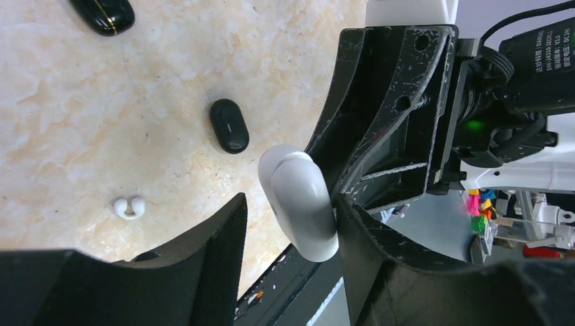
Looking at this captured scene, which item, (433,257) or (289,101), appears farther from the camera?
(289,101)

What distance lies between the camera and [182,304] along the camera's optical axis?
58 mm

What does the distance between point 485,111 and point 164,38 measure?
1.070 feet

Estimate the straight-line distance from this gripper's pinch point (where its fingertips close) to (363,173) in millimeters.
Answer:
44

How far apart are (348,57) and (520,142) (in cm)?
18.1

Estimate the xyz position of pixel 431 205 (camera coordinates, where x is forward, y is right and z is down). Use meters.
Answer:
(0.696, 0.333, 0.101)

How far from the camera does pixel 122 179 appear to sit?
0.29 meters

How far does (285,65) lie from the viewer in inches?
16.70

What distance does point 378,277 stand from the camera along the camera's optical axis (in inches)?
2.92

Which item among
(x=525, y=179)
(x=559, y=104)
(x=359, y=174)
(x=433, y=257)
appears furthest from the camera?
(x=525, y=179)

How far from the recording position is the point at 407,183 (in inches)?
7.39

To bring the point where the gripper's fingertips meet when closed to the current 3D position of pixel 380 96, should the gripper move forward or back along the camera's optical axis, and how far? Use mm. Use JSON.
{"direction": "forward", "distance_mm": 41}

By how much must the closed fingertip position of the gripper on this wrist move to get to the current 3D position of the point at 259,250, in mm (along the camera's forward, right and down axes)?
(247, -45, 98)

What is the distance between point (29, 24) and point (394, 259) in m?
0.34

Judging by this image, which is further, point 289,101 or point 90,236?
point 289,101

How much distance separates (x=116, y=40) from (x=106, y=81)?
0.04 m

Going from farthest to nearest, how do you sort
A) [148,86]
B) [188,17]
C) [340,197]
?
[188,17]
[148,86]
[340,197]

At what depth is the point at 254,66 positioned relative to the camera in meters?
0.39

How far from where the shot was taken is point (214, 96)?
356 millimetres

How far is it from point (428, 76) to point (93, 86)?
0.952 ft

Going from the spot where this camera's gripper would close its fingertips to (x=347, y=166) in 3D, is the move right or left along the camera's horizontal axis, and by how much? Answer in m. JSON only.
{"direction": "right", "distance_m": 0.030}

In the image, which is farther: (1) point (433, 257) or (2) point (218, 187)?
(2) point (218, 187)

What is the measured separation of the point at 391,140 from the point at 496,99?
5.09 inches

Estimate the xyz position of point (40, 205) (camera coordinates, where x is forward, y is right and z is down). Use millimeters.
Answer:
(253, -220, 37)

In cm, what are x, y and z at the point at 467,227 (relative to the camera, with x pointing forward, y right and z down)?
(83.2, 50.2, 18.5)

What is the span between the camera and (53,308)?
31 millimetres

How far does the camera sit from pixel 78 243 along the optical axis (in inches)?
10.64
